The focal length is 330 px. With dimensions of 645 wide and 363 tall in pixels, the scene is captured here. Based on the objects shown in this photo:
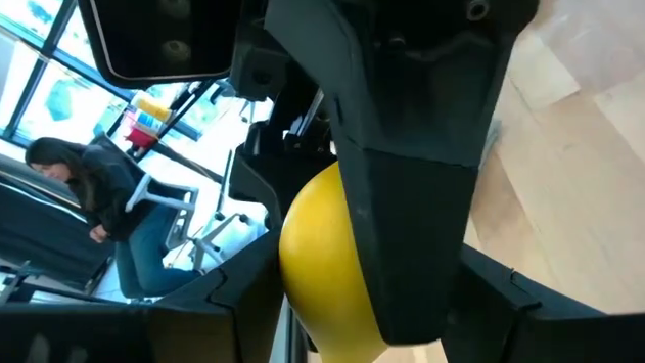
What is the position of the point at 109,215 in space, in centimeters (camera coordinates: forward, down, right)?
(178.6, 18.3, -115.3)

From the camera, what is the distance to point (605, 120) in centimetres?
29.7

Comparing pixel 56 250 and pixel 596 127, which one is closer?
pixel 596 127

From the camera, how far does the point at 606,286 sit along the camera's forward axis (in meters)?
0.245

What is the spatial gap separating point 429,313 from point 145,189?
6.388 ft

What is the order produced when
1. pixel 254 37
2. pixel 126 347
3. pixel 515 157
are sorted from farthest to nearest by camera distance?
pixel 515 157 > pixel 254 37 > pixel 126 347

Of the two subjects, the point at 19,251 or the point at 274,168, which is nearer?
the point at 274,168

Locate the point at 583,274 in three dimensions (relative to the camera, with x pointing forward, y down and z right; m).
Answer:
(0.258, 0.074, 0.207)

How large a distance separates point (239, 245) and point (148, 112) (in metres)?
1.012

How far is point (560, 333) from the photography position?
0.048 m

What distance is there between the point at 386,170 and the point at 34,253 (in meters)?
4.416

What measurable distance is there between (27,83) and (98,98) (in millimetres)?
547

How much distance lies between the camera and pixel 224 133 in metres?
3.277

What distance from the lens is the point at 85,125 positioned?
3.196m

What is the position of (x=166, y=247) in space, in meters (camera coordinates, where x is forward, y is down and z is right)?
(1.835, 0.370, -0.870)

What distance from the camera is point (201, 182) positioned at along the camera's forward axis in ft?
9.578

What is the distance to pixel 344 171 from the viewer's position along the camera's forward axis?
0.071m

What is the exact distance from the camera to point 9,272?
2.176 meters

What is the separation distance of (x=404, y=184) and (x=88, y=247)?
4235mm

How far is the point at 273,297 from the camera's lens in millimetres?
83

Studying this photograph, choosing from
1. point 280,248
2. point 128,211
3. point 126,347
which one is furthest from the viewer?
point 128,211

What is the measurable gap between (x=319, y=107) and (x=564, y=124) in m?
0.300

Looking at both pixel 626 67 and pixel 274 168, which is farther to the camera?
pixel 626 67
